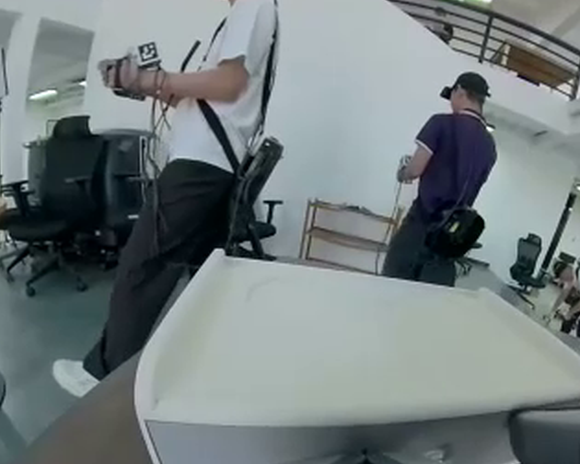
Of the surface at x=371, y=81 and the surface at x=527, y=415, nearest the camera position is the surface at x=527, y=415.
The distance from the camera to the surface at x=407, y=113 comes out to 2.11 meters.
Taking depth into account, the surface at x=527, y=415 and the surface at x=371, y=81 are 2.48 meters apart.
